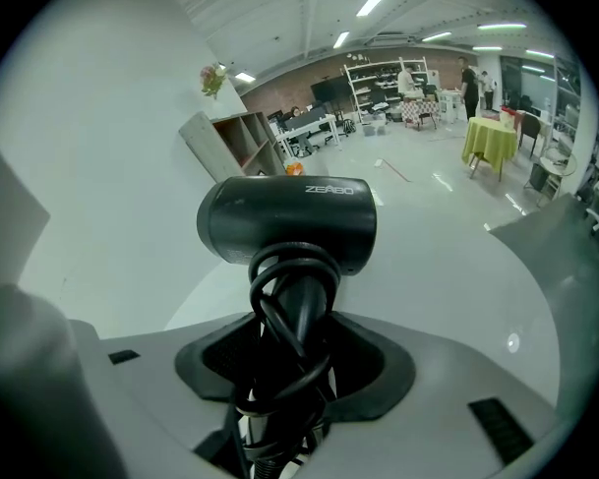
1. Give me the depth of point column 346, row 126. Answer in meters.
3.81
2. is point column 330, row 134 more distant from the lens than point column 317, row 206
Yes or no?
Yes
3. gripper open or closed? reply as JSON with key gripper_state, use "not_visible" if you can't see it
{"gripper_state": "not_visible"}
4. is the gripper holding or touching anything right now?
No gripper fingers are visible, and nothing is seen being held.
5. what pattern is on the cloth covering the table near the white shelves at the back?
red and white checks
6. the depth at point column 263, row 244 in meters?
0.10
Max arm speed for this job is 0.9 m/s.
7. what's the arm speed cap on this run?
The arm speed is capped at 0.9 m/s.
